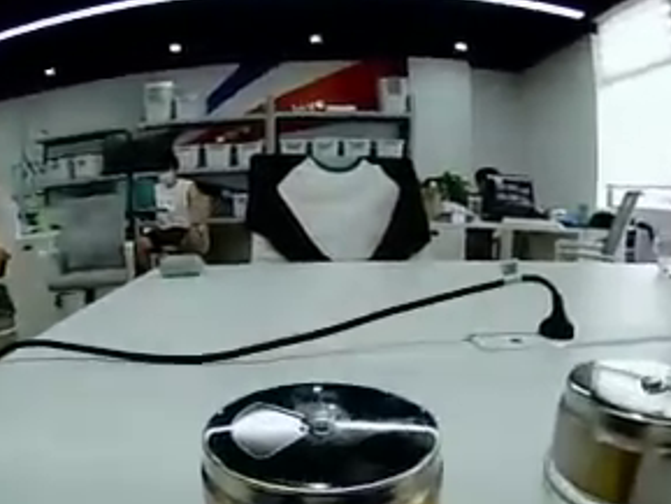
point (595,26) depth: 369 cm.
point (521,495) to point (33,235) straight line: 348 cm.
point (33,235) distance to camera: 290 cm.
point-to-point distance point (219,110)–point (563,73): 365 cm.
